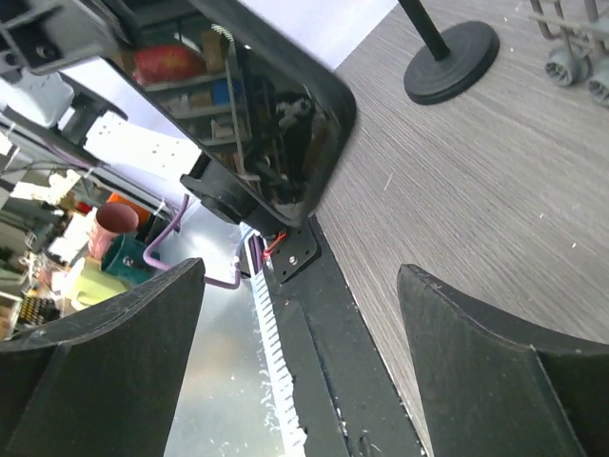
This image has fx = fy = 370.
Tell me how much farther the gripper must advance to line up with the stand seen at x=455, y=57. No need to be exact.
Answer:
Along the tool axis, the stand seen at x=455, y=57 sits beyond the tool tip by 33 cm.
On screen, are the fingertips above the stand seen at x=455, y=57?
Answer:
No.
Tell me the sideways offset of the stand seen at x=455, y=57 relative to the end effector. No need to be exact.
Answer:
The sideways correction needed to align the end effector with the stand seen at x=455, y=57 is 17 cm to the right.
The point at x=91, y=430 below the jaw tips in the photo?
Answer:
Yes.
